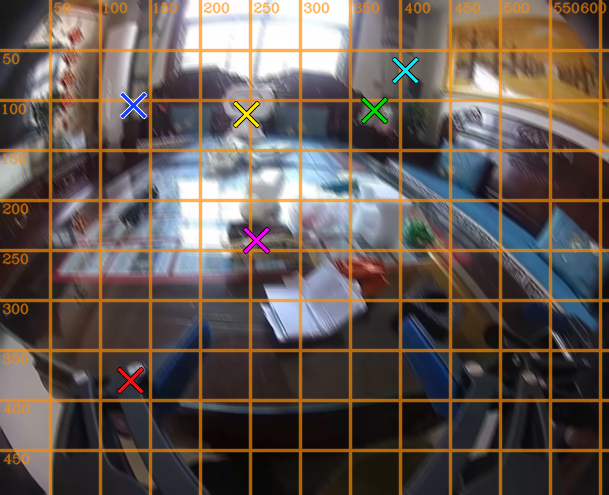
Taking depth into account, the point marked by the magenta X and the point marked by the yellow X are 1021 mm apart.
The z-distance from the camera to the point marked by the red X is 53 mm.
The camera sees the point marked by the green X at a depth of 2106 mm.
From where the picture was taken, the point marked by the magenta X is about 264 mm away.
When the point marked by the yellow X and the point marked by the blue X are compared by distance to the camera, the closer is the point marked by the yellow X.
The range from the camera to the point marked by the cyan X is 1763 mm.
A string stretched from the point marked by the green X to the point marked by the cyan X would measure 644 mm.
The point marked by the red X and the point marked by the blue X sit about 2782 mm from each other.
